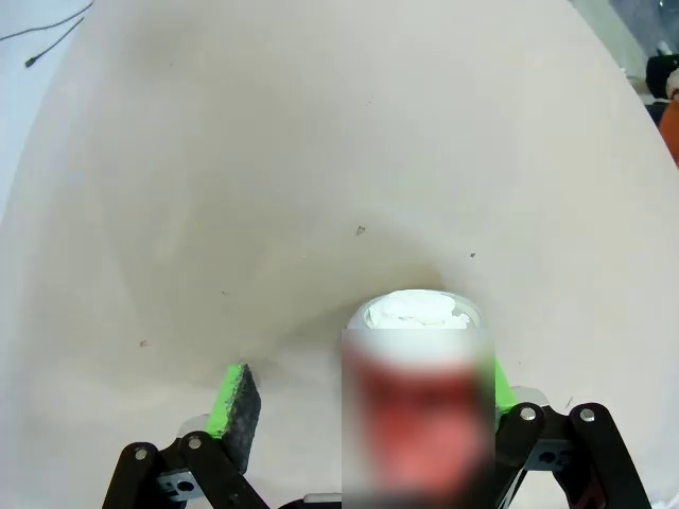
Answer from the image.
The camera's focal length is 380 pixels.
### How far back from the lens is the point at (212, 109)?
4.5 inches

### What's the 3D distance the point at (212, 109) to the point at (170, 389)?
4.4 inches

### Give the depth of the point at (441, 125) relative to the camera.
5.3 inches

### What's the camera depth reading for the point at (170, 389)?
5.7 inches

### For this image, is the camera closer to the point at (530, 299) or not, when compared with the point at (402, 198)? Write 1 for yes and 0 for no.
0

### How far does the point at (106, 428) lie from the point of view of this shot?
5.7 inches

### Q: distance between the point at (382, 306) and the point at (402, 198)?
1.6 inches

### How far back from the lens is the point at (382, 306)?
5.4 inches

